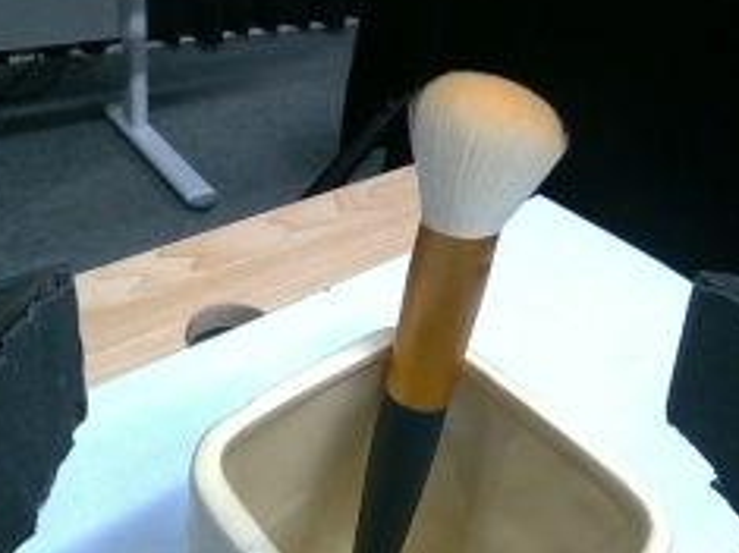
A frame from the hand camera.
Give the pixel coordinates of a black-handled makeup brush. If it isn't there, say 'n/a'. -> (432, 375)
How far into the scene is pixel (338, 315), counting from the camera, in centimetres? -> Roughly 35.0 cm
